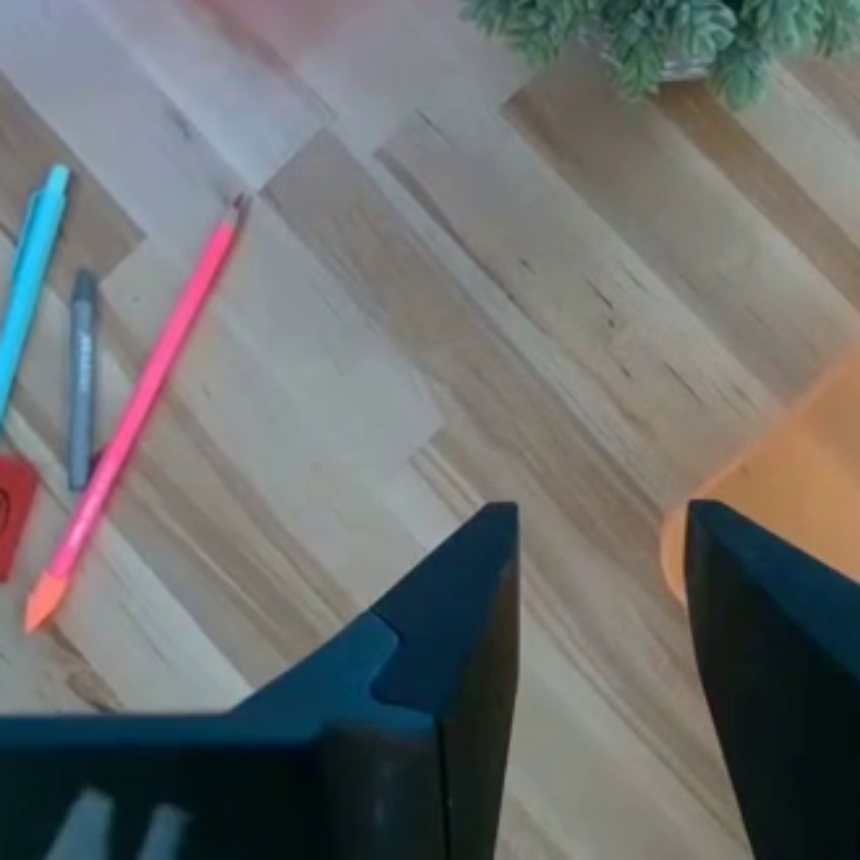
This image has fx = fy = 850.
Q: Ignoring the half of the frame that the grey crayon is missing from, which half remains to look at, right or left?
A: left
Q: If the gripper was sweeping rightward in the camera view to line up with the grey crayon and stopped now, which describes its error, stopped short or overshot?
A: overshot
